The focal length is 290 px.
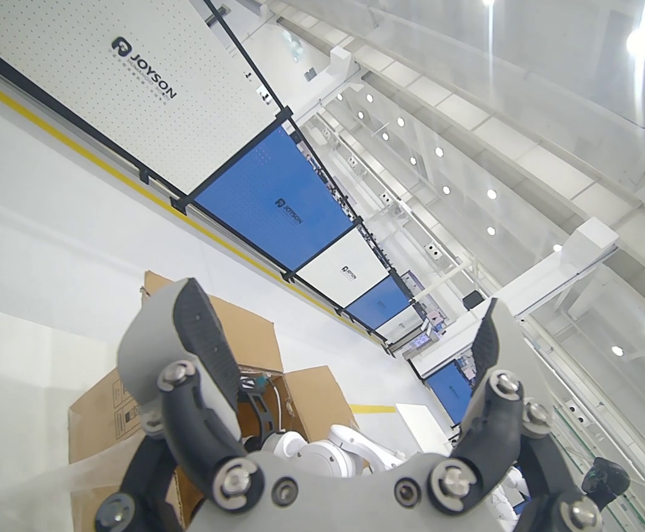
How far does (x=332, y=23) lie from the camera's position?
1042.1 centimetres

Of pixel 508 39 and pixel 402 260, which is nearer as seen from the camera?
pixel 508 39

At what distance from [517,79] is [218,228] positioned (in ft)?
26.995

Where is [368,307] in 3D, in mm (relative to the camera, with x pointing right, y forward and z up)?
(796, 4893, -711)

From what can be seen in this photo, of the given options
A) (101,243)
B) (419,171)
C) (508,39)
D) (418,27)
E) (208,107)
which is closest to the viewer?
(101,243)

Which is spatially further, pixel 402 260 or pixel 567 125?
pixel 402 260

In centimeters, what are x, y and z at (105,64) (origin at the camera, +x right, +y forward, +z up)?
(-122.2, 170.8, 113.3)

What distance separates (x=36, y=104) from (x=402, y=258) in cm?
856.3

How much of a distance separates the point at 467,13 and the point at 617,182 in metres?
5.360

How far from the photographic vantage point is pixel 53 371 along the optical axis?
0.414m

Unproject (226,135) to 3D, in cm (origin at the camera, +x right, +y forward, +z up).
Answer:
(-69.9, 222.8, 95.1)

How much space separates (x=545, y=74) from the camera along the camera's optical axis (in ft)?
20.375

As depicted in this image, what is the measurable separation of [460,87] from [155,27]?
9094 mm

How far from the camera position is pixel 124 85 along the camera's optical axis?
1813 mm

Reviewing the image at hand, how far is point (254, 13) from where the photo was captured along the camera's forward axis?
1050.7 cm

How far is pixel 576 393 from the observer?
708.6cm

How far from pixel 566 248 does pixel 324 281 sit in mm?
5933

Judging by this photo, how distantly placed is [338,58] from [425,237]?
6.558 metres

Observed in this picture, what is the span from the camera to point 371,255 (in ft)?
12.897

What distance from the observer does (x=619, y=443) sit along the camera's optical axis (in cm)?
626.3

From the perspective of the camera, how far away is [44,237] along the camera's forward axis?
1.239 meters

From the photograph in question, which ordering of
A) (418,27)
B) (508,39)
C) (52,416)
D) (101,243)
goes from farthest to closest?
(418,27), (508,39), (101,243), (52,416)

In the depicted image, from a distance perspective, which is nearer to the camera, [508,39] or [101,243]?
[101,243]
